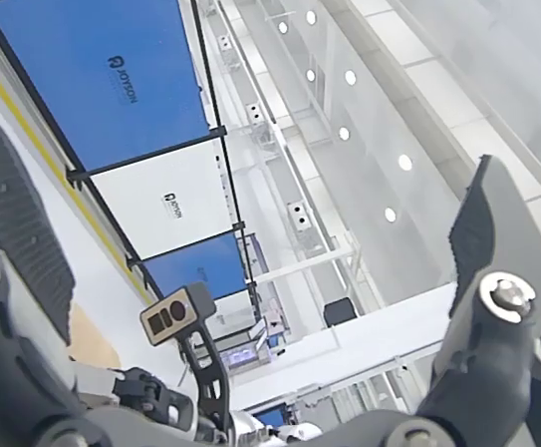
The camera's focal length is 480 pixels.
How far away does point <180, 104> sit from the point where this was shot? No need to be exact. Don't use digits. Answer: Ten feet
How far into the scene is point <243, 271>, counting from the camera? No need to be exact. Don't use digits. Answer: Seventeen feet
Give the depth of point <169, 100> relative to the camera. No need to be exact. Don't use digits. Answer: Ten feet
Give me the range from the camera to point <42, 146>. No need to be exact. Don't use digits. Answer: Nine feet
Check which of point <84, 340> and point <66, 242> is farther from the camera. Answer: Point <66, 242>
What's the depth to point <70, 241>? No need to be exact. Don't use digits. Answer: Ten feet
